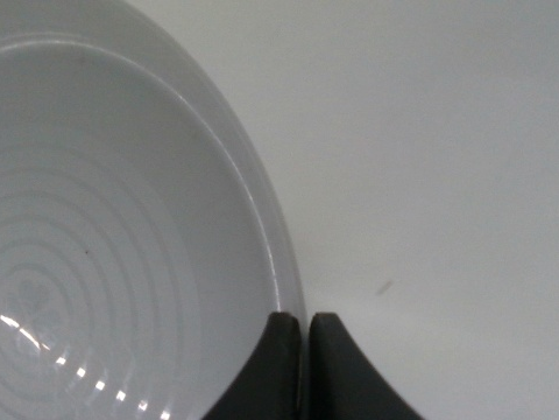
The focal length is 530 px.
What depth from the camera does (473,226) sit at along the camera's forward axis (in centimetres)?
25.1

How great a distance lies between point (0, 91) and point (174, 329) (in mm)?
88

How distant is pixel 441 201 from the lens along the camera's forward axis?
0.256m

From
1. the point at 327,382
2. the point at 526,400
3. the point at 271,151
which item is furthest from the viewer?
the point at 271,151

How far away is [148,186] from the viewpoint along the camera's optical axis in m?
0.151

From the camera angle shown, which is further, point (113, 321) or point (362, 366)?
point (113, 321)

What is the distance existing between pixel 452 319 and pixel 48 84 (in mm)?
196

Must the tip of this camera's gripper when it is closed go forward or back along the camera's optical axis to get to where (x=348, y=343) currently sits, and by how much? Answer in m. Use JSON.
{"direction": "back", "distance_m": 0.019}

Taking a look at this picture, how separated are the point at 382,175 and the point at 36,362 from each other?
17.7cm

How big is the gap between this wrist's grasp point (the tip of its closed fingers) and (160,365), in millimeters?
52

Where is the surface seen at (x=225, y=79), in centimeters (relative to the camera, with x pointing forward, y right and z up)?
(29.7, -3.1, 7.3)

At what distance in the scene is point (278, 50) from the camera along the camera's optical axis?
0.291 meters

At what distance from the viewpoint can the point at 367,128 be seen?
0.890 feet

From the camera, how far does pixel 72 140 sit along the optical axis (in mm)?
155

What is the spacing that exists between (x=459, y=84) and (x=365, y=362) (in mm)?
205

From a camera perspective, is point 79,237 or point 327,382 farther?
point 79,237

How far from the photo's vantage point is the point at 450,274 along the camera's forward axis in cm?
25.1

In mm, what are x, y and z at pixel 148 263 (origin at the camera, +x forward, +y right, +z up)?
(150, -37, -15)

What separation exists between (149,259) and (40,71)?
6.4 cm

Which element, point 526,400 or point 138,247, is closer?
point 138,247

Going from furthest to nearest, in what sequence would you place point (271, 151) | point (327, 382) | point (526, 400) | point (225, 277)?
point (271, 151) > point (526, 400) > point (225, 277) > point (327, 382)

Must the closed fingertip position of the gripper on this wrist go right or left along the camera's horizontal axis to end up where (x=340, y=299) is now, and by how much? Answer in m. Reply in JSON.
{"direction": "right", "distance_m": 0.025}

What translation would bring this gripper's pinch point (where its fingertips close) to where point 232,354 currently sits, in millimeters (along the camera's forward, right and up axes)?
(27, -19, -8)

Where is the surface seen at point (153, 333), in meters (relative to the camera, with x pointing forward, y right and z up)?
(0.150, -0.036, -0.035)

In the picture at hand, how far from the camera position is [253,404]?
0.078 meters

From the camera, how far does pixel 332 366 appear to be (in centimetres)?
9.0

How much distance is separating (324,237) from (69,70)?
0.153 meters
